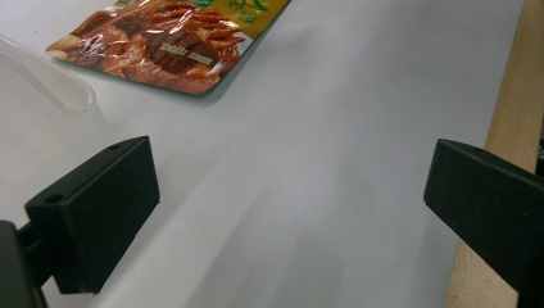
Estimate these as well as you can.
distance camera the red-and-gold snack packet at pixel <168, 40>
Use mm. Return JSON.
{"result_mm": 218}

How long would a straight line from the red-and-gold snack packet at pixel <168, 40> to point <474, 114> be in mm? Return JSON.
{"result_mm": 222}

Estimate the distance that separates point <493, 128> and point <72, 163>. Use mm. Return JSON.
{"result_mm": 257}

i need the depth for point <72, 163>
Use mm. Return JSON.
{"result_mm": 170}

Figure out whether point <368, 231> or point <371, 107> is nearer the camera. Return JSON.
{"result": "point <368, 231>"}

Camera distance of point <190, 271> in mm? Return JSON.
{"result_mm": 129}

how far is point <94, 218> from point <368, 231> in real life
Use mm. Return JSON.
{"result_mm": 115}

